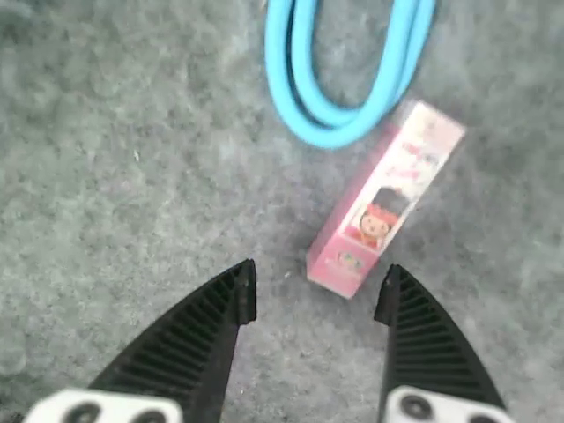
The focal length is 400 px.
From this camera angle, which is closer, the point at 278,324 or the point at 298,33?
the point at 298,33

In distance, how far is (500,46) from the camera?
0.367 feet

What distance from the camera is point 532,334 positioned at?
14.6 centimetres

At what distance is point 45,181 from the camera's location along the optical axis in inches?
4.94

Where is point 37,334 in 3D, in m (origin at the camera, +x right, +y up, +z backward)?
(-0.094, -0.045, -0.148)

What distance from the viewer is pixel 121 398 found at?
7.3 cm

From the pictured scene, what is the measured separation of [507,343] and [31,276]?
0.567 feet

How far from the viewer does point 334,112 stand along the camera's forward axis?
113mm

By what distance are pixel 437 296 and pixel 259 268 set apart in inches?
2.50

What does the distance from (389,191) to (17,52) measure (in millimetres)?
112

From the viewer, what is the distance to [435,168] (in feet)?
0.36

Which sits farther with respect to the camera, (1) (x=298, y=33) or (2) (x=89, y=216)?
(2) (x=89, y=216)

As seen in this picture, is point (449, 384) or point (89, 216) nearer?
point (449, 384)

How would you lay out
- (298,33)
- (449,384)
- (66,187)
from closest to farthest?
(449,384)
(298,33)
(66,187)

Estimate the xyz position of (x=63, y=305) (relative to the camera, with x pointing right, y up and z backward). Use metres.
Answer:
(-0.081, -0.034, -0.143)

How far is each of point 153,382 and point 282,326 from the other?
70mm

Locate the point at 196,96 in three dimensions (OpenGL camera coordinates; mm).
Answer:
(-27, 34, -116)

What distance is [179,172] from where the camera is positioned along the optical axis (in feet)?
0.41

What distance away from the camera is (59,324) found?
0.15 m

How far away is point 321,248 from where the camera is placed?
121 millimetres

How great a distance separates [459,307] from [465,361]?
0.06 metres

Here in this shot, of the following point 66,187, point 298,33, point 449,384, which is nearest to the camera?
point 449,384

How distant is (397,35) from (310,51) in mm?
23
